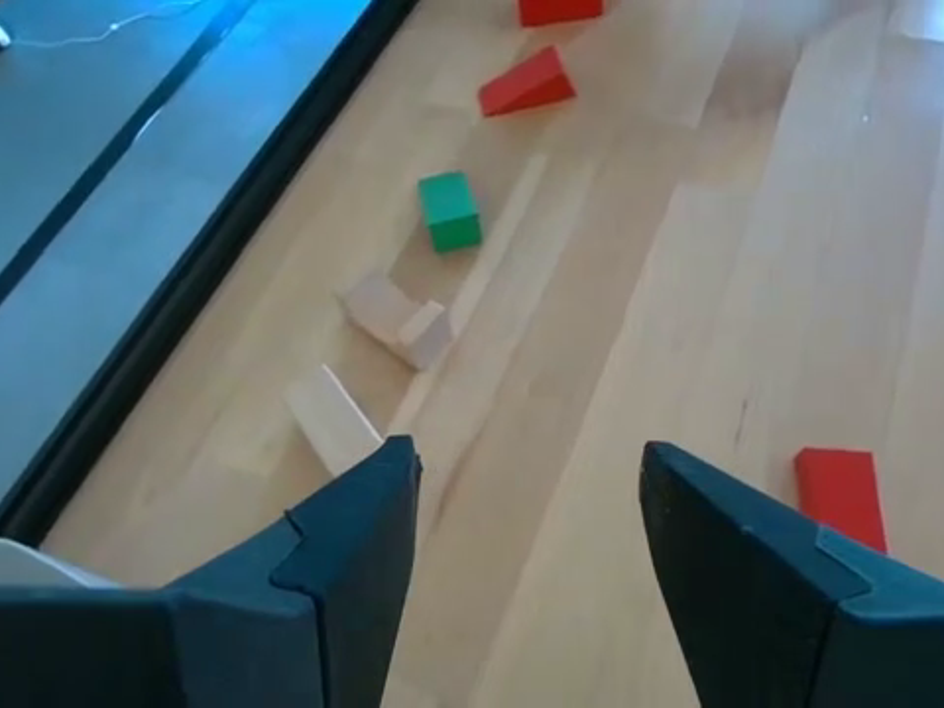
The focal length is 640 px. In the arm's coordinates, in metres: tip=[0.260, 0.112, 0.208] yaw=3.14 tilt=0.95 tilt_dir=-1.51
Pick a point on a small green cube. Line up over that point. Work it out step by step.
Small green cube: pixel (449, 211)
Spot straight below the gripper: (545, 669)
Gap right in the image: about -0.041 m
Gap up in the image: about 0.246 m
Image right, in the arm's axes = (cos(yaw), sin(yaw)) = (cos(3.14), sin(3.14)) = (-1.000, 0.002)
Image up, in the arm's axes = (-sin(yaw), cos(yaw)) = (-0.002, -1.000)
Move = gap right * image right + gap up * image up = -0.041 * (-1.000, 0.002) + 0.246 * (-0.002, -1.000) = (0.041, -0.246) m
Target = tip + move = (0.260, 0.112) + (0.041, -0.246) = (0.301, -0.134) m
Distance to move = sqrt(0.041^2 + (-0.246)^2) = 0.249 m
Lined up already (within 0.02 m)? 0.249 >= 0.02, so no
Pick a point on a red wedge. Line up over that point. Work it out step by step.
Red wedge: pixel (528, 85)
Spot straight below the gripper: (545, 669)
Gap right in the image: about 0.012 m (as if seen from straight overhead; perspective puts the point's pixel left of the landing spot)
Gap up in the image: about 0.361 m
Image right, in the arm's axes = (cos(yaw), sin(yaw)) = (cos(3.14), sin(3.14)) = (-1.000, 0.002)
Image up, in the arm's axes = (-sin(yaw), cos(yaw)) = (-0.002, -1.000)
Move = gap right * image right + gap up * image up = 0.012 * (-1.000, 0.002) + 0.361 * (-0.002, -1.000) = (-0.013, -0.361) m
Target = tip + move = (0.260, 0.112) + (-0.013, -0.361) = (0.247, -0.249) m
Distance to move = sqrt((-0.013)^2 + (-0.361)^2) = 0.361 m
Lined up already (within 0.02 m)? 0.361 >= 0.02, so no
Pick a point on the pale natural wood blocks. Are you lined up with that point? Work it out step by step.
Pale natural wood blocks: pixel (394, 319)
Spot straight below the gripper: (545, 669)
Gap right in the image: about -0.074 m
Gap up in the image: about 0.179 m
Image right, in the arm's axes = (cos(yaw), sin(yaw)) = (cos(3.14), sin(3.14)) = (-1.000, 0.002)
Image up, in the arm's axes = (-sin(yaw), cos(yaw)) = (-0.002, -1.000)
Move = gap right * image right + gap up * image up = -0.074 * (-1.000, 0.002) + 0.179 * (-0.002, -1.000) = (0.074, -0.179) m
Target = tip + move = (0.260, 0.112) + (0.074, -0.179) = (0.334, -0.067) m
Distance to move = sqrt(0.074^2 + (-0.179)^2) = 0.194 m
Lined up (within 0.02 m)? 0.194 >= 0.02, so no
